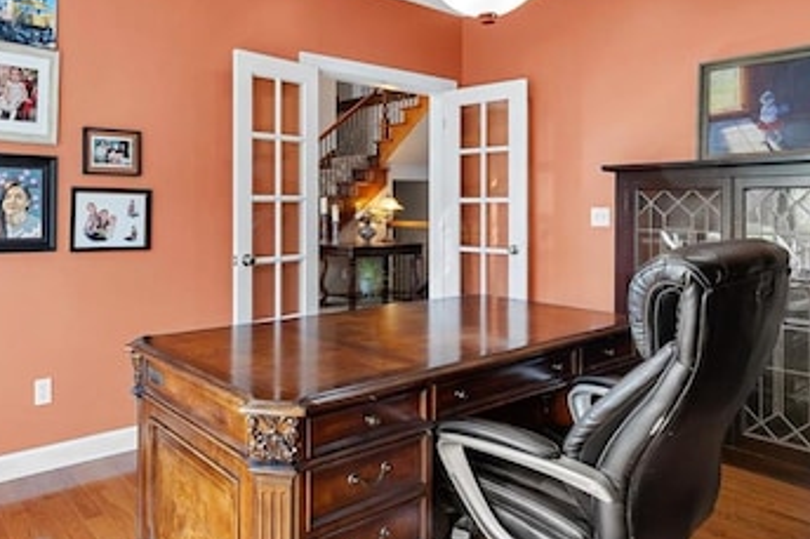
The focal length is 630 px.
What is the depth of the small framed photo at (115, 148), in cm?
312.9
